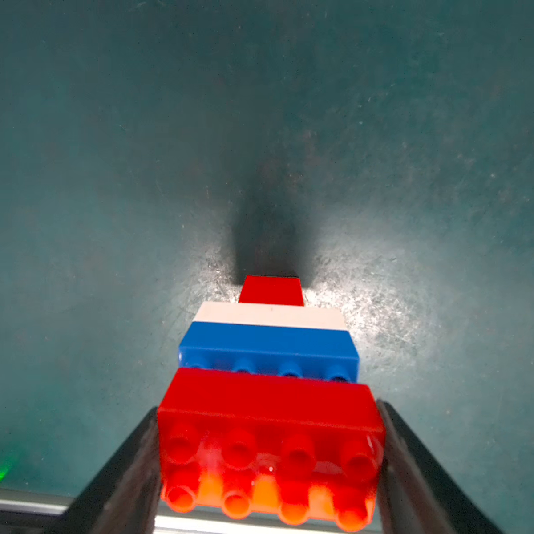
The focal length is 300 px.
Say whether the arm needs to shift left or right to align with the blue block near (x=305, y=353). -> right
Vertical misalignment, gripper frame, to the blue block near (x=305, y=353): how much and which way? A rough figure will do. -> up 2 centimetres
